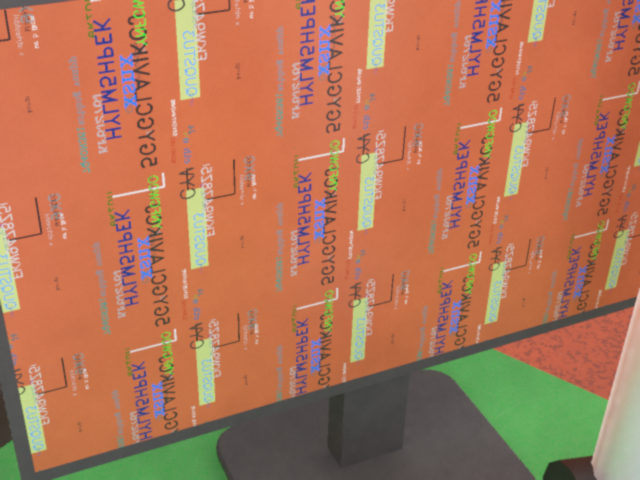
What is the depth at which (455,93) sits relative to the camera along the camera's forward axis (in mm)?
593

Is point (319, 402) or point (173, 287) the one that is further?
point (319, 402)

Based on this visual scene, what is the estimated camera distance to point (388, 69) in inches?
22.14

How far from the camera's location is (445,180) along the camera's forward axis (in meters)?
0.63

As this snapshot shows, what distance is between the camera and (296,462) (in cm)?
75.8

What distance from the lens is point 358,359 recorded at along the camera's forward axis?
68.2cm

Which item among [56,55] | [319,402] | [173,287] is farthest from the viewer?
[319,402]

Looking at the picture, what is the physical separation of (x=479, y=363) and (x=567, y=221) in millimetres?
222

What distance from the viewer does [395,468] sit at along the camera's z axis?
29.75 inches

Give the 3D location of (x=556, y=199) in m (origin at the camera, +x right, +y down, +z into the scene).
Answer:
(0.167, -0.029, 0.681)

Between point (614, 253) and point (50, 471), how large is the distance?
440mm

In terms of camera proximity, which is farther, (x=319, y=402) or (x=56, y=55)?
(x=319, y=402)

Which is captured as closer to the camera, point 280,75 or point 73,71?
point 73,71

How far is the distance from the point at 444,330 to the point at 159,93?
300 millimetres

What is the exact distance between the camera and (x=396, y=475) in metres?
0.75

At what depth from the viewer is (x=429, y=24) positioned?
55.8 cm

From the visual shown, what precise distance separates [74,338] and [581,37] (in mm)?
366

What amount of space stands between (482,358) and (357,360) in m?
0.24

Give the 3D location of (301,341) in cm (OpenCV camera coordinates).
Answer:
(-1.2, 6.8, 64.9)

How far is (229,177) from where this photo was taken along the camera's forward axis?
0.56m

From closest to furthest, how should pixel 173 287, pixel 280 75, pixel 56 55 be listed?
pixel 56 55
pixel 280 75
pixel 173 287

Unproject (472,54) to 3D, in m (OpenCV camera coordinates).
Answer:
(0.092, -0.112, 0.582)

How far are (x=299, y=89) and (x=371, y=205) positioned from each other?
0.10 meters
